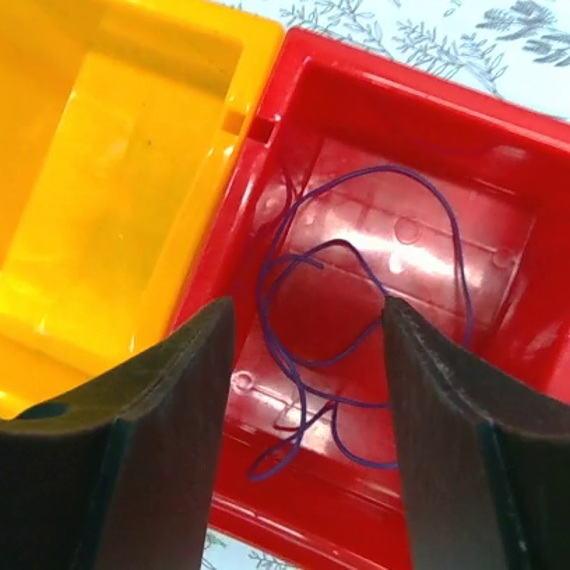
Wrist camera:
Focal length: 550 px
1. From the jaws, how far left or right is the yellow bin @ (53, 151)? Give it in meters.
0.121 left
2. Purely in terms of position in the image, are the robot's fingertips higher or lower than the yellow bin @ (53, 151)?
lower
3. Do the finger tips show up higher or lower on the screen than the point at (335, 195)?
lower
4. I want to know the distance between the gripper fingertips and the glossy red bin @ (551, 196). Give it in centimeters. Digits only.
10.6
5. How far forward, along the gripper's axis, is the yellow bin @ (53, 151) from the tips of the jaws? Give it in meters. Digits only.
0.115
